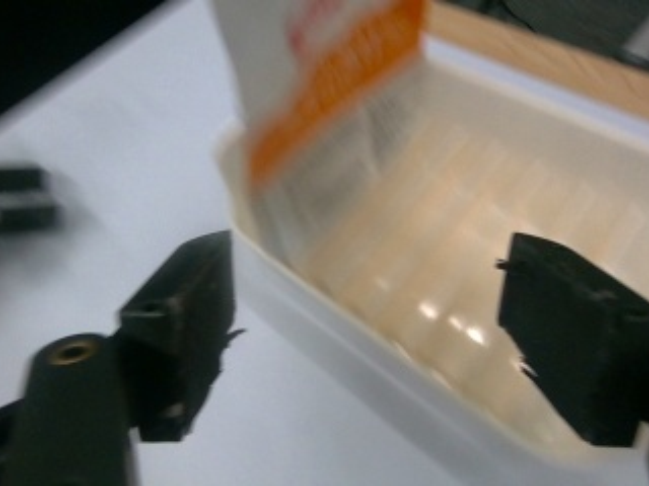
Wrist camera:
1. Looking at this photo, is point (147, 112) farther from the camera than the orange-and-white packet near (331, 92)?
Yes
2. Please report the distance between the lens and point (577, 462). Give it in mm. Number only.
226
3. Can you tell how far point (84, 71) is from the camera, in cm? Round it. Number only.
44
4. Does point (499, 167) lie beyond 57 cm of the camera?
No
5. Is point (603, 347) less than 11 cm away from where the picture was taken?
Yes
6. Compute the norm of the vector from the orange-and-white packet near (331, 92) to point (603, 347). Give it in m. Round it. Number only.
0.20
